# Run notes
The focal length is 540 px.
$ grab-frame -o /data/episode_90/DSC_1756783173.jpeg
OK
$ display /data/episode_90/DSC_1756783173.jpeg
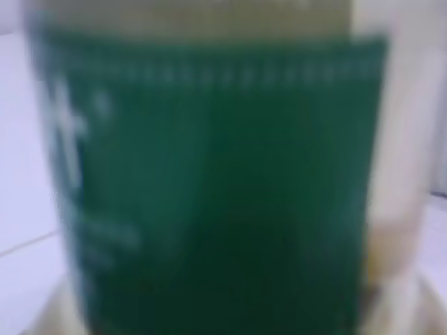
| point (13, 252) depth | 317 millimetres |
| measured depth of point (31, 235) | 333 millimetres |
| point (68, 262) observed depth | 324 millimetres |
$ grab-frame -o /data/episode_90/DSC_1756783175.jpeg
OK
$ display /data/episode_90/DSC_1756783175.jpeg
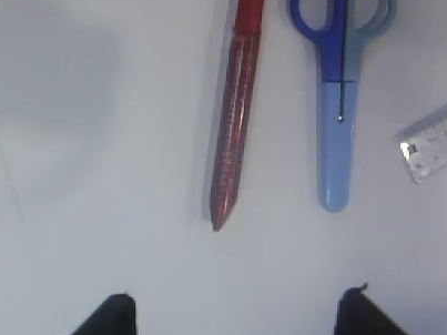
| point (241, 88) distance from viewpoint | 266 millimetres |
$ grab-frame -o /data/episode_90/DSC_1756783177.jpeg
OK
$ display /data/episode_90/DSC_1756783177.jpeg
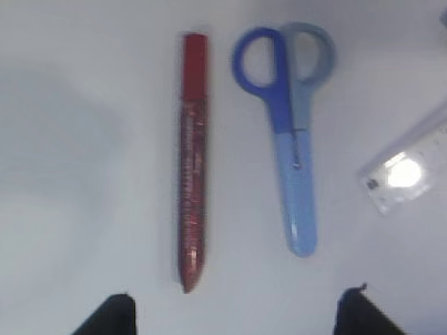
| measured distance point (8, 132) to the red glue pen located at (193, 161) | 92 millimetres |
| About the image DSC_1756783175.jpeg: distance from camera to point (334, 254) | 298 millimetres |
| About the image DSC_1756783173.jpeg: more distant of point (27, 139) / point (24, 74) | point (24, 74) |
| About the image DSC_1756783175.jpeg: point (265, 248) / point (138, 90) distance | 106 millimetres |
